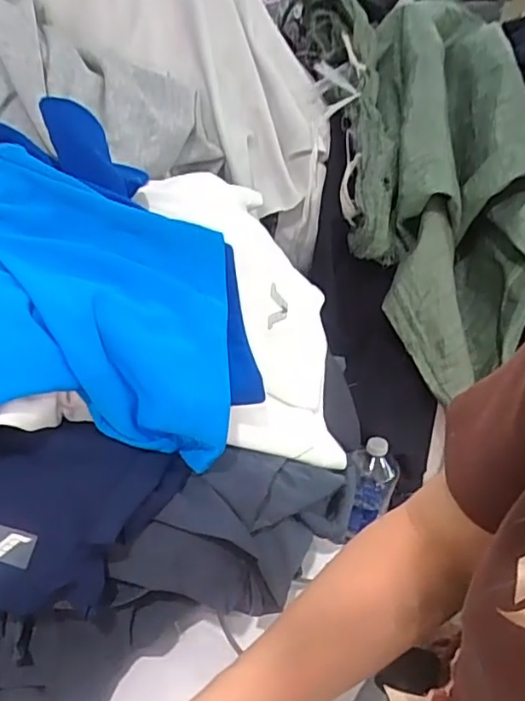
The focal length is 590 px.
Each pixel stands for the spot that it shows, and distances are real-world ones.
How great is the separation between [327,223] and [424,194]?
145 millimetres

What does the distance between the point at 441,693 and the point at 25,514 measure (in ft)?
0.930

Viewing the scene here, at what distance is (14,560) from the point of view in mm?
383

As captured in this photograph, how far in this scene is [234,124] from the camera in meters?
0.924

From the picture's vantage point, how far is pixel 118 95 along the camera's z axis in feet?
2.555

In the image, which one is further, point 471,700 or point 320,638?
point 320,638

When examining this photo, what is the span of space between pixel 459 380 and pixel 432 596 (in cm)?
64.0

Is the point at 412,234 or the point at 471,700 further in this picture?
the point at 412,234

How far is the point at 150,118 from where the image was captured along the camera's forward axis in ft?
2.613

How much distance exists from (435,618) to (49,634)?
0.942ft

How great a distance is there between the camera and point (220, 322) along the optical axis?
1.619ft

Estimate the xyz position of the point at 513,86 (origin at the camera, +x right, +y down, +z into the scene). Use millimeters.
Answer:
(387, -402, 1003)

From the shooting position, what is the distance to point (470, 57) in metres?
1.138

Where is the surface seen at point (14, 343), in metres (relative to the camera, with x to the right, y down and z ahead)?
(-0.167, -0.004, 0.392)

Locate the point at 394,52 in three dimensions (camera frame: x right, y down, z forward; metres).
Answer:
(0.226, -0.511, 1.124)

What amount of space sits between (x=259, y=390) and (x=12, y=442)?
0.623 ft

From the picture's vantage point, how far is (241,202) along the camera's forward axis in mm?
682

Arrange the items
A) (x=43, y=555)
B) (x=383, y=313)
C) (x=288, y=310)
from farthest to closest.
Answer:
(x=383, y=313) > (x=288, y=310) > (x=43, y=555)

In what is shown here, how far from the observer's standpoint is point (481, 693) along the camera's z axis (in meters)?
0.240

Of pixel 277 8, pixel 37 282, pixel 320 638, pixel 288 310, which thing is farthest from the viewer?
pixel 277 8

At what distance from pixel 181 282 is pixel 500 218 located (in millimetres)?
615

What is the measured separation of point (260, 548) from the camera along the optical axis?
45.6 centimetres

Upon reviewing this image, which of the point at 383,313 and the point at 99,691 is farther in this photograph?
the point at 383,313
